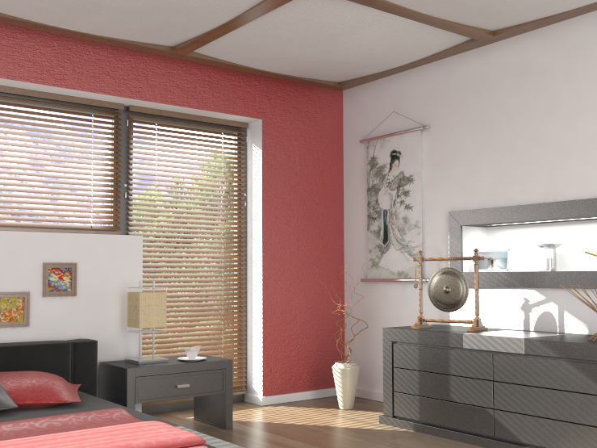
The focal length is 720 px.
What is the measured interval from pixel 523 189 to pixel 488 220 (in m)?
0.31

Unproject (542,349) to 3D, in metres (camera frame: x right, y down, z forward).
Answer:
(1.25, 0.64, 3.65)

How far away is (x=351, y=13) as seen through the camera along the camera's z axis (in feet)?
12.9

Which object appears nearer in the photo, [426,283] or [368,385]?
[426,283]

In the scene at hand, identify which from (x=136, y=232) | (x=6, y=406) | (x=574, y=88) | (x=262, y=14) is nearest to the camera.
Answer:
(x=6, y=406)

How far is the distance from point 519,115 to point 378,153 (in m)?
1.24

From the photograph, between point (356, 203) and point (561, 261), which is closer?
point (561, 261)

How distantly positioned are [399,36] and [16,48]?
89.5 inches

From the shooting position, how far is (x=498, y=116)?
4.62 m

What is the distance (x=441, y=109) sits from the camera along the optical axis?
16.4 feet

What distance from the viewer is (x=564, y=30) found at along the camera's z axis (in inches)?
168

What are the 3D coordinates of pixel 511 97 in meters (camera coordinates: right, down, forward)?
(1.34, -0.80, 4.54)

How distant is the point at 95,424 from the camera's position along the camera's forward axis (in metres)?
2.87

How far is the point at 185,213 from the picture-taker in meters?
5.16

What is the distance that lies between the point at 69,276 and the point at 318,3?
2.14 meters

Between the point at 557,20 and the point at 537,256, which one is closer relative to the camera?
the point at 557,20

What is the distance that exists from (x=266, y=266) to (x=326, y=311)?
0.67 m

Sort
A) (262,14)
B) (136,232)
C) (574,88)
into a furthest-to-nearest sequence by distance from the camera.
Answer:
(136,232) > (574,88) > (262,14)

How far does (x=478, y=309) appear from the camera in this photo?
14.2ft

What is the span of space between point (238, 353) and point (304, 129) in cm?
179

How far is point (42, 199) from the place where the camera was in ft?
14.9

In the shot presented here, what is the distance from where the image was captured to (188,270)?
508 centimetres

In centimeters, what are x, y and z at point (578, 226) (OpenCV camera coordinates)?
(172, 2, 441)
